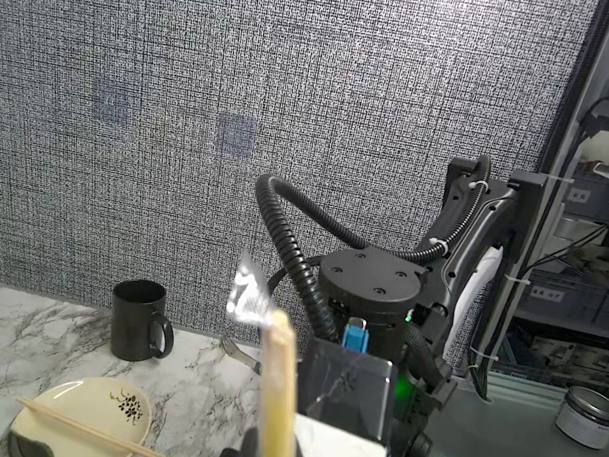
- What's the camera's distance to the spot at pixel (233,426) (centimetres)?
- 45.2cm
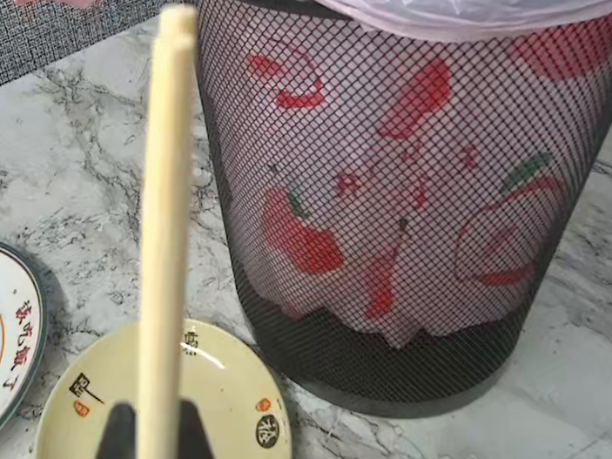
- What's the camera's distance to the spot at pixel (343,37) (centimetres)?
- 22.1cm
